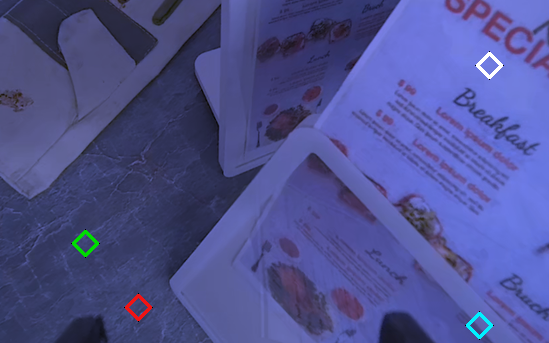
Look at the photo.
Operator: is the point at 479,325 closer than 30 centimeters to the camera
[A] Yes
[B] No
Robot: [A] Yes
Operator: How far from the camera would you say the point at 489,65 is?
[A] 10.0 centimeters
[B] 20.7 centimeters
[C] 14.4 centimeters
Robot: [C] 14.4 centimeters
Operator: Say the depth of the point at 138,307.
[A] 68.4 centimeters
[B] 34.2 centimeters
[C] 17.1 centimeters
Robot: [B] 34.2 centimeters
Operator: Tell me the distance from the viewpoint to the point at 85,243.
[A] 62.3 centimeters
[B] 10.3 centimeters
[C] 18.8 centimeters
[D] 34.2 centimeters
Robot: [D] 34.2 centimeters
